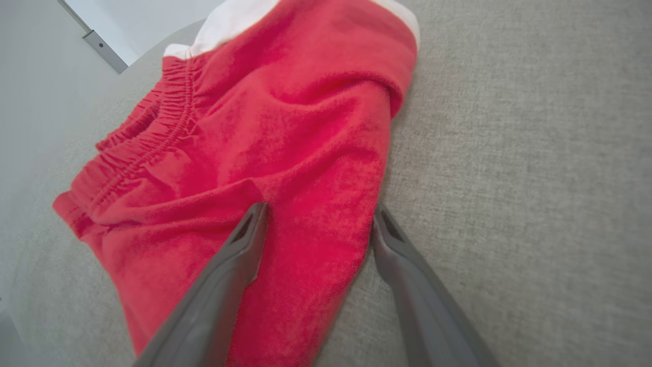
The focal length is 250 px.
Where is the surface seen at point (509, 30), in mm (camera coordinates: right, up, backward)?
(90, 86, -119)

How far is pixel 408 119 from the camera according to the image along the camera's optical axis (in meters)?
0.115

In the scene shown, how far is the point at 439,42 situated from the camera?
0.437ft

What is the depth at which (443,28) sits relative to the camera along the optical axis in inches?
5.42

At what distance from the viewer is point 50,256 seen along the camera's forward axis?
0.561 ft

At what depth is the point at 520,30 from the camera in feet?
0.383

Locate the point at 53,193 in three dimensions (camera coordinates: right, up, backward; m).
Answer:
(-0.250, 0.009, -0.214)

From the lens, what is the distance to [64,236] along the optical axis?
0.574 feet

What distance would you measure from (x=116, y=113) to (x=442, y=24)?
306 millimetres

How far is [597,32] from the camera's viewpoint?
3.97 inches

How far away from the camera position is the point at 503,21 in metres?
0.123

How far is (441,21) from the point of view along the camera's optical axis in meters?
0.141

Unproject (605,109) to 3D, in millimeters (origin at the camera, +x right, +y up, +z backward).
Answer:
(100, 34, -84)
